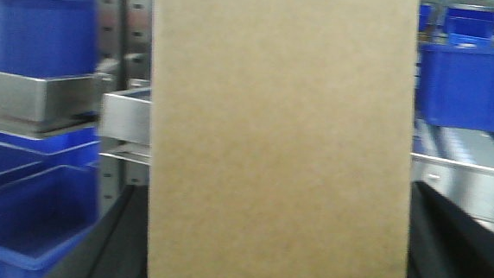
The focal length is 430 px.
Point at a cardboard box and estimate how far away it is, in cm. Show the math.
Position in the image: (288, 101)
Edges: (152, 106), (413, 111)
Span in pixels = √((413 - 152)² + (111 - 106)²) = 261 px
Actual span ≈ 4.7 cm
Distance = focal length × actual span / span in pixels = 430 × 4.7 / 261 = 7.7 cm
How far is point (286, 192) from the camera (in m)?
0.077
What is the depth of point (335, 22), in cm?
6.9
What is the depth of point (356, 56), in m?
0.071
